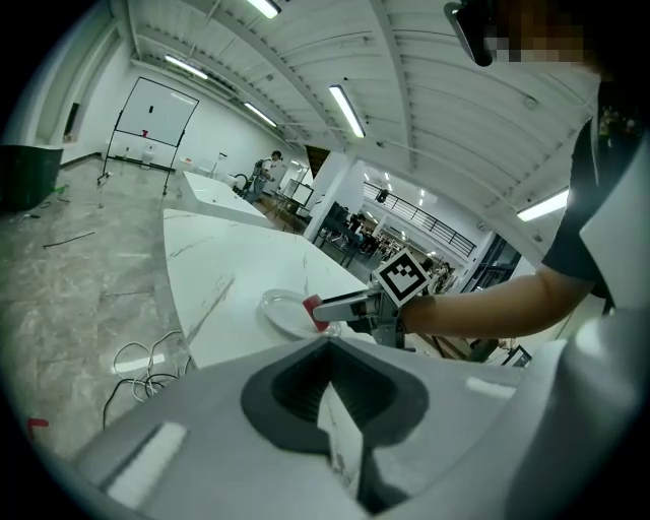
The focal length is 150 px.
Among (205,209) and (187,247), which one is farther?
(205,209)

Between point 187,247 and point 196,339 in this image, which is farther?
point 187,247

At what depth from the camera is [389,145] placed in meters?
2.788

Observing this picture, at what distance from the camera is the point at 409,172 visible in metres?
2.995

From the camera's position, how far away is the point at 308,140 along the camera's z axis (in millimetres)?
4259

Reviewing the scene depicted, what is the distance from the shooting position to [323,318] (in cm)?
24.9

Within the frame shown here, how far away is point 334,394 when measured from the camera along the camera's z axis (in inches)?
7.45

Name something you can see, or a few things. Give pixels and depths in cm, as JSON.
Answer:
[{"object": "white marble table", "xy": [223, 269], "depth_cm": 30.0}, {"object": "meat", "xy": [312, 303], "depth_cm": 26.8}, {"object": "plate", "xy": [282, 309], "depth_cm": 29.5}]

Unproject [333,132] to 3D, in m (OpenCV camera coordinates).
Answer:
(0.175, -3.221, 3.201)

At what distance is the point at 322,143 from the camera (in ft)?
13.364

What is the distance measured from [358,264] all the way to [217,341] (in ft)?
13.674

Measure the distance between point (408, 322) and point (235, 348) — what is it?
10.57 inches

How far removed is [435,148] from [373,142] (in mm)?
1532

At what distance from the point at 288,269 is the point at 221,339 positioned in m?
0.319

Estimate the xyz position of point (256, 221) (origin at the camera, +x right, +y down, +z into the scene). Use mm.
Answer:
(-799, -438, 1629)

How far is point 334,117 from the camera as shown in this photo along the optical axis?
9.115ft

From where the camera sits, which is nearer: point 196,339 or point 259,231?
point 196,339

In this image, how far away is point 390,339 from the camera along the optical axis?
228mm
